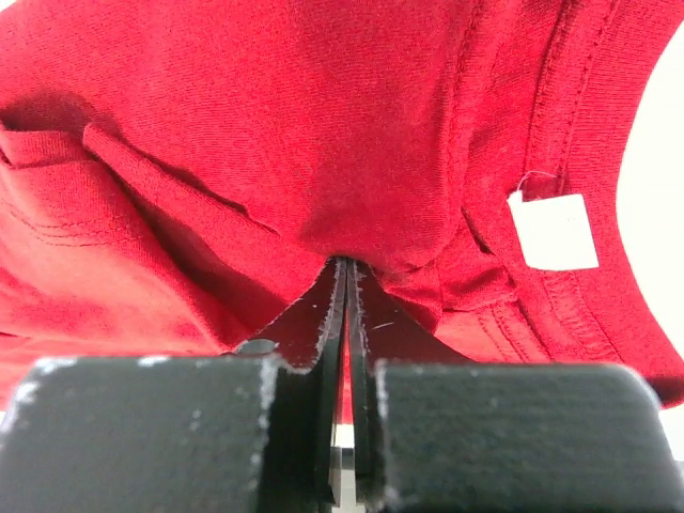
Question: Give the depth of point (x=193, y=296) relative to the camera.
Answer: 15.0 centimetres

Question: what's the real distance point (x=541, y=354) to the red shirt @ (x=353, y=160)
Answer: 9.9 centimetres

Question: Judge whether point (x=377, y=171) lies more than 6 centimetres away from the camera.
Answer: Yep

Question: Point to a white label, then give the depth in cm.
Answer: (x=553, y=229), 12.0 centimetres

